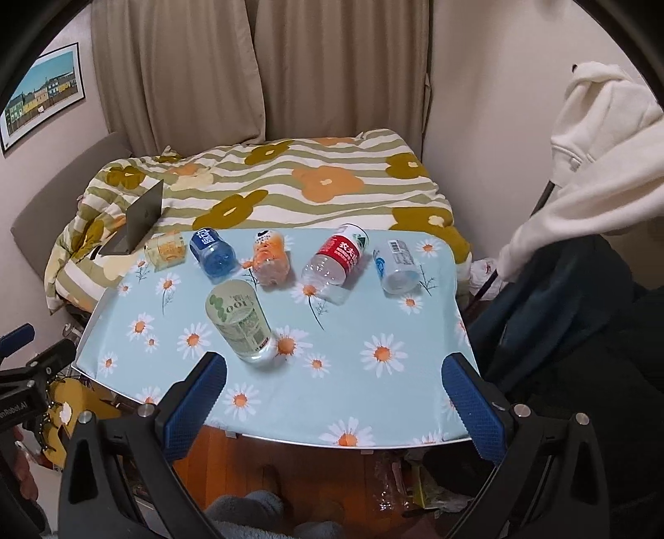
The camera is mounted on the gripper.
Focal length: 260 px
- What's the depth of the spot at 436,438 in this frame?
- 25 centimetres
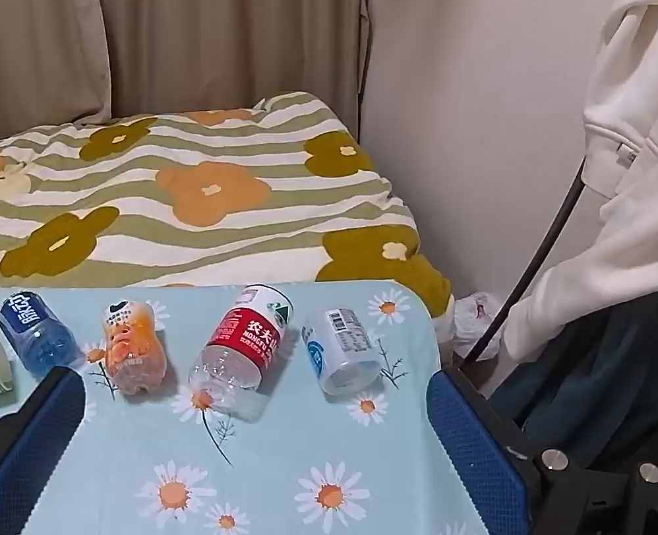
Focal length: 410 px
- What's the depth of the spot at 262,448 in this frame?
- 34 centimetres
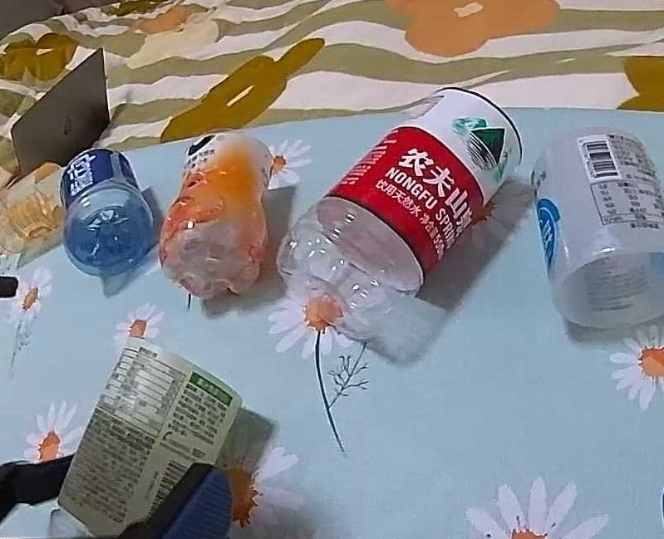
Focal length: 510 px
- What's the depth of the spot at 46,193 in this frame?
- 40 centimetres
